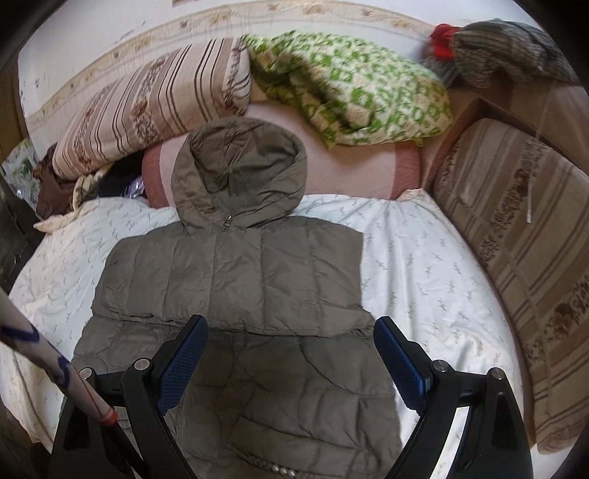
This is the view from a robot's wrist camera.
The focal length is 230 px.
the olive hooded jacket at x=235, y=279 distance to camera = 30.1 cm.
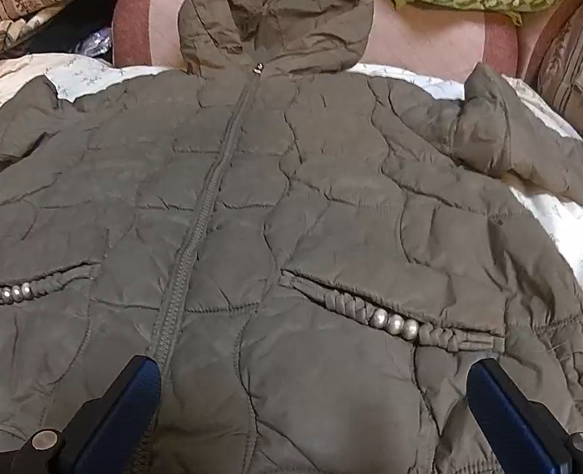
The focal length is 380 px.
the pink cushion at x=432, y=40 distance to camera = 59.7 cm.
